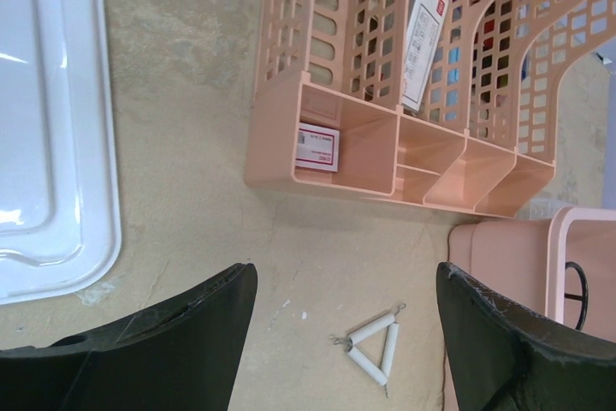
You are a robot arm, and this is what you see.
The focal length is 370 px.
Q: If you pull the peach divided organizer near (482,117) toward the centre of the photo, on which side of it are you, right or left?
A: Left.
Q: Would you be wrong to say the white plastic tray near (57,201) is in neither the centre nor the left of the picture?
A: Yes.
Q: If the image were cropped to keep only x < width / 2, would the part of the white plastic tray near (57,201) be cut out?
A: No.
